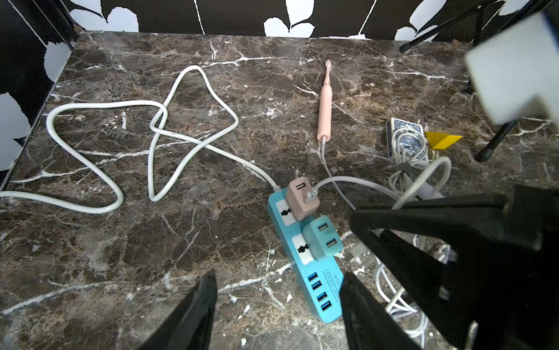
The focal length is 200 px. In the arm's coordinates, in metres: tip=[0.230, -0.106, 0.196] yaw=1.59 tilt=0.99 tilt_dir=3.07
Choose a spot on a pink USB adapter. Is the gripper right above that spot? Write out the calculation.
Pink USB adapter: at (302, 198)
Going straight down, the gripper lands at: (256, 285)
Gap right in the image ≈ 0.048 m
Gap up in the image ≈ 0.085 m
Image right, in the arm's axes = (cos(yaw), sin(yaw)) = (cos(1.59), sin(1.59)) = (-0.019, 1.000)
Image up, in the arm's axes = (-sin(yaw), cos(yaw)) = (-1.000, -0.019)
Move = gap right * image right + gap up * image up = 0.048 * (-0.019, 1.000) + 0.085 * (-1.000, -0.019) = (-0.086, 0.046) m
New position = tip + move = (0.230, -0.106) + (-0.086, 0.046) = (0.144, -0.060) m
Length of the move = sqrt((-0.086)^2 + 0.046^2) = 0.098 m
Lined up (within 0.02 m)? 0.098 >= 0.02, so no
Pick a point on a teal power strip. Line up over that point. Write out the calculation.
Teal power strip: at (304, 273)
Going straight down, the gripper lands at: (256, 285)
Gap right in the image ≈ 0.057 m
Gap up in the image ≈ 0.012 m
Image right, in the arm's axes = (cos(yaw), sin(yaw)) = (cos(1.59), sin(1.59)) = (-0.019, 1.000)
Image up, in the arm's axes = (-sin(yaw), cos(yaw)) = (-1.000, -0.019)
Move = gap right * image right + gap up * image up = 0.057 * (-0.019, 1.000) + 0.012 * (-1.000, -0.019) = (-0.013, 0.057) m
New position = tip + move = (0.230, -0.106) + (-0.013, 0.057) = (0.217, -0.049) m
Length of the move = sqrt((-0.013)^2 + 0.057^2) = 0.058 m
Lined up to begin with (within 0.02 m)? 0.058 >= 0.02, so no
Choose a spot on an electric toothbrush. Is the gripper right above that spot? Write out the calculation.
Electric toothbrush: at (324, 112)
Going straight down, the gripper lands at: (256, 285)
Gap right in the image ≈ 0.119 m
Gap up in the image ≈ 0.277 m
Image right, in the arm's axes = (cos(yaw), sin(yaw)) = (cos(1.59), sin(1.59)) = (-0.019, 1.000)
Image up, in the arm's axes = (-sin(yaw), cos(yaw)) = (-1.000, -0.019)
Move = gap right * image right + gap up * image up = 0.119 * (-0.019, 1.000) + 0.277 * (-1.000, -0.019) = (-0.279, 0.114) m
New position = tip + move = (0.230, -0.106) + (-0.279, 0.114) = (-0.049, 0.008) m
Length of the move = sqrt((-0.279)^2 + 0.114^2) = 0.301 m
Lined up (within 0.02 m)? 0.301 >= 0.02, so no
